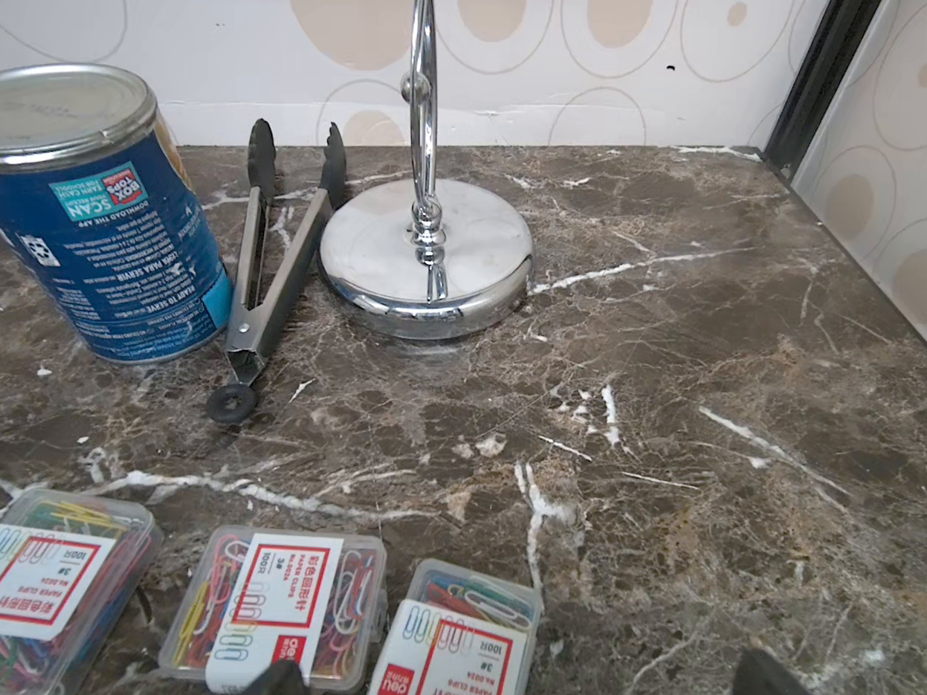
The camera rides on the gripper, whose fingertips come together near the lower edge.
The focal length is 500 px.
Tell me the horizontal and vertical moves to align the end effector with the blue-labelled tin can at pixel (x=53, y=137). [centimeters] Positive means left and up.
19.3, 8.7
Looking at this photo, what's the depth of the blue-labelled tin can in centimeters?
20.4
